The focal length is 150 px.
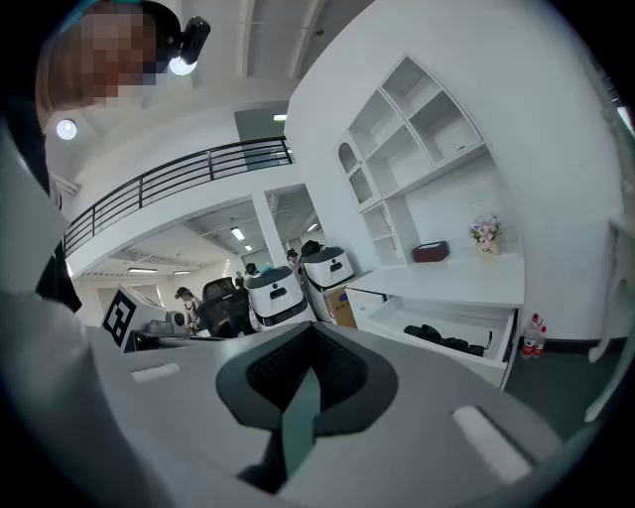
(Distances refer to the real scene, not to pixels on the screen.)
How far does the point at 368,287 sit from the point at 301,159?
241.8 centimetres

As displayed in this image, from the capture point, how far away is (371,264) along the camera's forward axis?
164.3 cm

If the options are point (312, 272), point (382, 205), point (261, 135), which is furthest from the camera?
point (261, 135)

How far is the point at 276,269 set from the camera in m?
1.482

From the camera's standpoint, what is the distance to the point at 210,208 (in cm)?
205.2

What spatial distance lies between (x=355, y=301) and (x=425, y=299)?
532 millimetres

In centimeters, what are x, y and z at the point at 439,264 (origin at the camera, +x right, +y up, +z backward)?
(73.0, -8.2, -74.1)

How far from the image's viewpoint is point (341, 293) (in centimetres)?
132.5

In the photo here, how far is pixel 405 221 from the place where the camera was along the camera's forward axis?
0.999 m

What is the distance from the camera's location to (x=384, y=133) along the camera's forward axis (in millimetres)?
940

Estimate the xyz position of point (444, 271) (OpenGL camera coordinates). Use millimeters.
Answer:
(660, -107, -631)

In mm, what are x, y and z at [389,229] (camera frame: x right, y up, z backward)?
(664, 190, -1269)

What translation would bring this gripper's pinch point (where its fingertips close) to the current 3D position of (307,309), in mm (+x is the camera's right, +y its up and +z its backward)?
(-85, -556, -1392)

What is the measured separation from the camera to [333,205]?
197.8cm

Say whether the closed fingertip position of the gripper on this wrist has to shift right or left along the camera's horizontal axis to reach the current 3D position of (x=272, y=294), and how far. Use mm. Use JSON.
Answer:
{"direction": "left", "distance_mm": 403}

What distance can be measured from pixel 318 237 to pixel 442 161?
5028mm

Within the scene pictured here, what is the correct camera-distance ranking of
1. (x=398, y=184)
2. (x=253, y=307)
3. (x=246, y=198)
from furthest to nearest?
(x=246, y=198), (x=253, y=307), (x=398, y=184)

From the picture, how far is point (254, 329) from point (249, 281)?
19.14 inches

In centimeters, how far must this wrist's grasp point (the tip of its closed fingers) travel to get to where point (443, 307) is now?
72.4

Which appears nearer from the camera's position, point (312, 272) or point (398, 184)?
point (398, 184)

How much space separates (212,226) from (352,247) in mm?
3200

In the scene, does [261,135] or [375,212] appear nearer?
[375,212]

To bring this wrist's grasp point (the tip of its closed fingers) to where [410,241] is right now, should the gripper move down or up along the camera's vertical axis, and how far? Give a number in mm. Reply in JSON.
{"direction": "up", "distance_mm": 119}

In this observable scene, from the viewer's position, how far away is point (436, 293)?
49.5cm

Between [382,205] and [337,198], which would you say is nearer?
[382,205]

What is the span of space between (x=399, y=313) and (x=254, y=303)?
1.230 metres

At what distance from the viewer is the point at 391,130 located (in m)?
0.877
